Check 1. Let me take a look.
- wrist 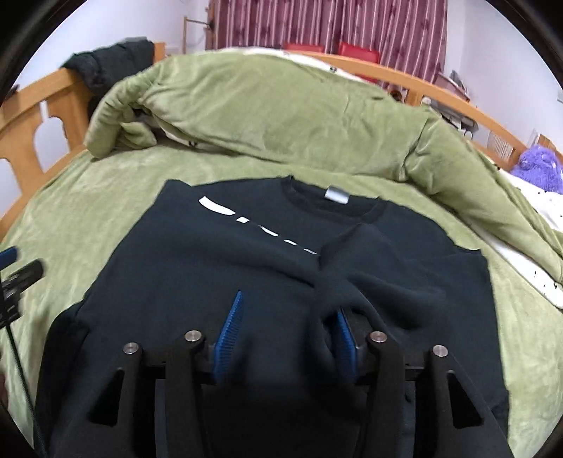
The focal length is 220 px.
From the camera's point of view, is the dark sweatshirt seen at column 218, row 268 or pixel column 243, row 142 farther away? pixel column 243, row 142
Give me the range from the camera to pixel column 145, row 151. approx. 46.2 cm
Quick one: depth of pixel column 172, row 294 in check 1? approx. 19.2 cm
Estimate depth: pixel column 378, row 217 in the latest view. approx. 29.8 cm
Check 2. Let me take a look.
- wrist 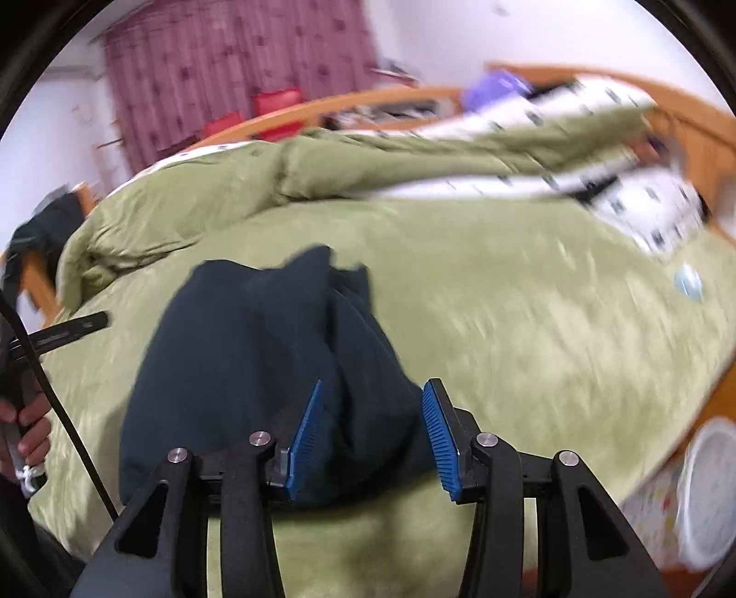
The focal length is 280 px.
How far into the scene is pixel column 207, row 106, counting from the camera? approx. 150.7 cm
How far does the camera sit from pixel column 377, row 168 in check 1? approx. 38.2 cm
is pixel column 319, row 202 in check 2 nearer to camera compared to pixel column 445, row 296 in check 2 no
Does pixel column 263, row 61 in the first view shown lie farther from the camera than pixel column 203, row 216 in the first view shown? yes
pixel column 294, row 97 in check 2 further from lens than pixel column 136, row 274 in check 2 yes
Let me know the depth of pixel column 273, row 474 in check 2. approx. 6.4 cm
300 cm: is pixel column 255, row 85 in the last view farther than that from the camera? no
